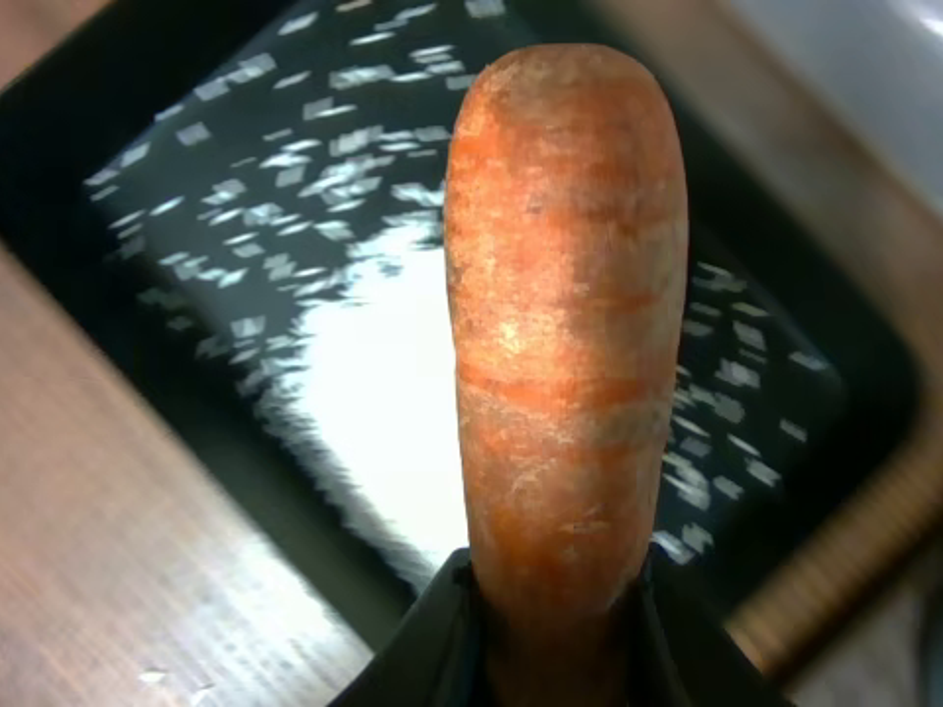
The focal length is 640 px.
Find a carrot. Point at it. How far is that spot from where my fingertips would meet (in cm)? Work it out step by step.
Where the fingertips would meet: pixel (541, 579), depth: about 9.5 cm
Carrot: pixel (566, 183), depth: about 6.6 cm
Forward = object depth - fingertip depth = 6.6 - 9.5 = -2.9 cm
Right of the fingertips: about 0.3 cm
Down from the fingertips: about -5.1 cm
Distance = sqrt(forward^2 + right^2 + down^2) = sqrt((-2.9)^2 + 0.3^2 + (-5.1)^2) = 5.9 cm
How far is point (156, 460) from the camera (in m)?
0.228
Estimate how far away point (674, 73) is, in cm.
24.5
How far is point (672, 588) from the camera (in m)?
0.078
